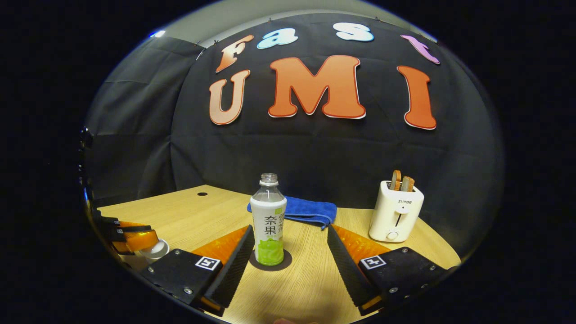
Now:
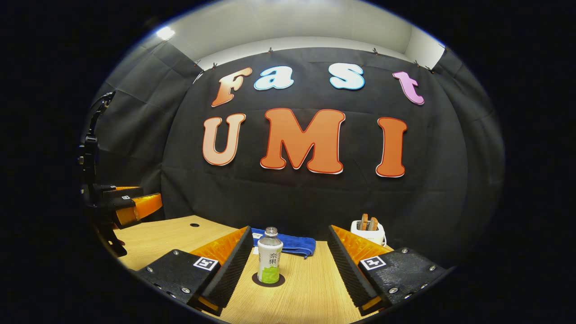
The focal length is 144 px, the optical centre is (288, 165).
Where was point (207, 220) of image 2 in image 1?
[217, 188]
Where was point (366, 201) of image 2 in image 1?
[397, 156]
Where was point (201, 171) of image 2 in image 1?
[208, 134]
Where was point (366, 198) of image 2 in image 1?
[396, 152]
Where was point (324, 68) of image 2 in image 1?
[328, 26]
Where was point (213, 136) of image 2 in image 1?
[219, 97]
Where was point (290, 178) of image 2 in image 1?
[305, 127]
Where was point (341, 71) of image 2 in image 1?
[347, 28]
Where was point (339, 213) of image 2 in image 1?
[365, 170]
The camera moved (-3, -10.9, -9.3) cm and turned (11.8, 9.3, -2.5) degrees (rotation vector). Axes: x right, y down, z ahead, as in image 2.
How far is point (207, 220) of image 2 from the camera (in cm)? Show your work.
Match in image 1: (217, 188)
Lens distortion: too large to triangulate
Estimated depth ~ 70.0 cm
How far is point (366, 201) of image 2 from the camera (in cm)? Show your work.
Match in image 1: (397, 156)
Lens distortion: too large to triangulate
Estimated depth ~ 53.5 cm
